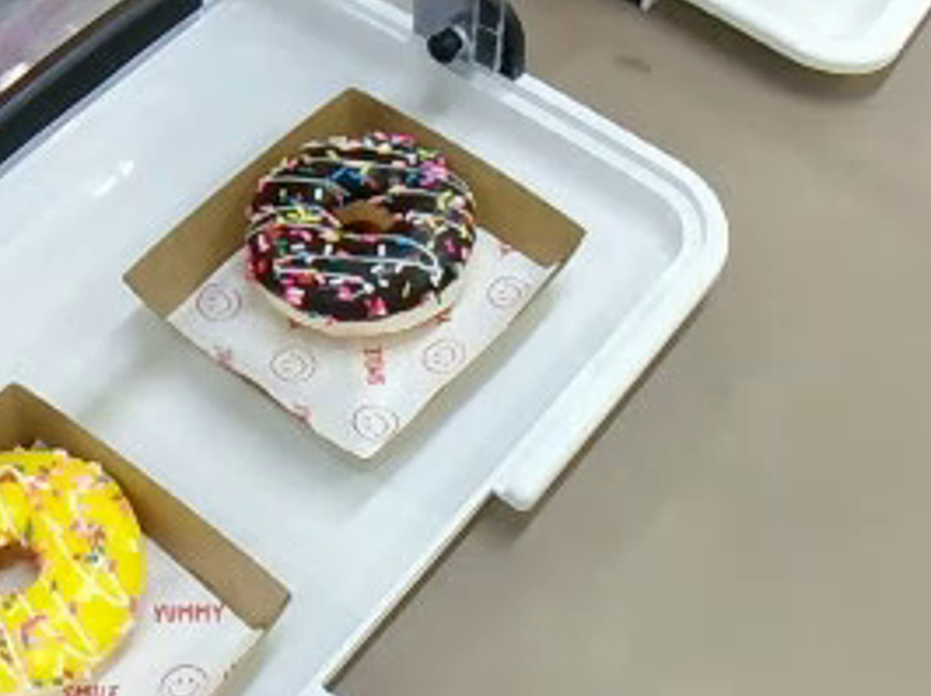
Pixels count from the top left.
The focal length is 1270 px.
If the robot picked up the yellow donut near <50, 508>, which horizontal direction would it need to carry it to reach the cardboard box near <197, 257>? Right
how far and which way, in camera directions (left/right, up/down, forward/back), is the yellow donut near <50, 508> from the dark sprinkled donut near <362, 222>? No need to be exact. 11 centimeters left, then 11 centimeters down, then 5 centimeters back
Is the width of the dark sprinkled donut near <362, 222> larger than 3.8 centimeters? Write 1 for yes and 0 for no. 1
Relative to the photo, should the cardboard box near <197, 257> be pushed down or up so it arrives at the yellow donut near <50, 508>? Down
